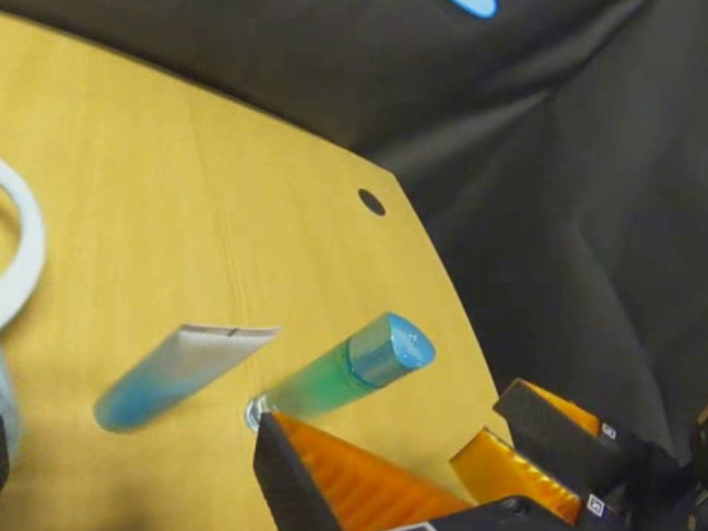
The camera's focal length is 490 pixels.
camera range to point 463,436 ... 0.505 m
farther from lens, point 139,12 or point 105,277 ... point 139,12
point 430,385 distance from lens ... 0.523 m
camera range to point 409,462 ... 0.414 m
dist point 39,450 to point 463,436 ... 0.434 m
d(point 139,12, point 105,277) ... 0.388 m
